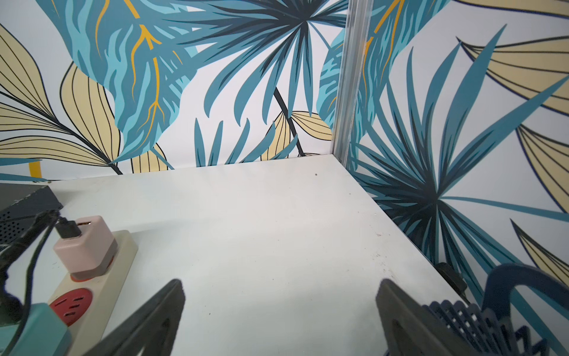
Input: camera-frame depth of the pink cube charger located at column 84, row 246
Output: It's about 0.19 m away.
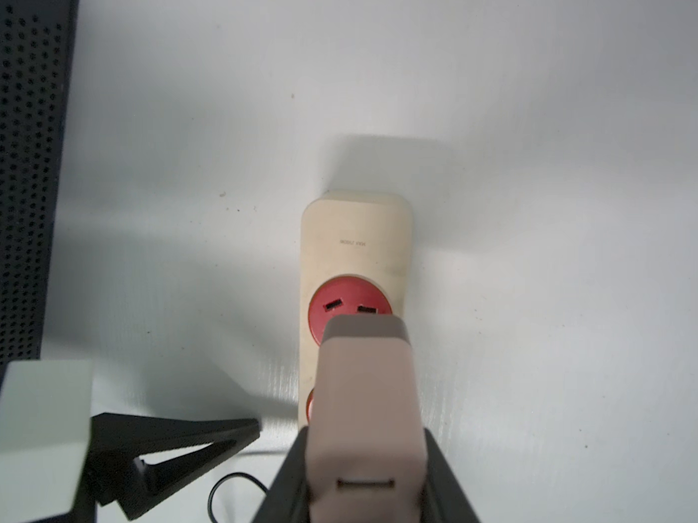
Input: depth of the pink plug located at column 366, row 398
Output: It's about 0.08 m away.
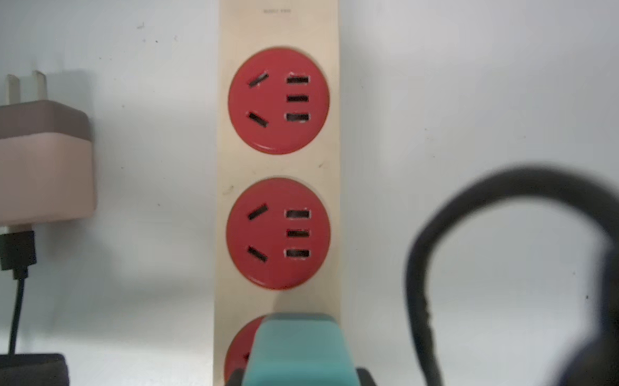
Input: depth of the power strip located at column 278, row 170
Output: It's about 0.13 m away.
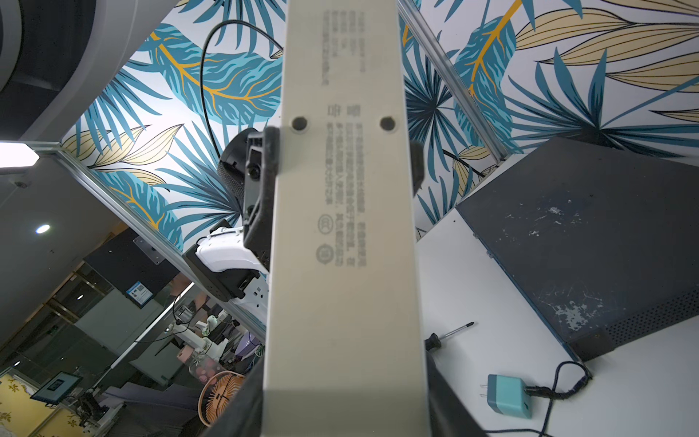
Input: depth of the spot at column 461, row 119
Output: It's about 0.82 m away.
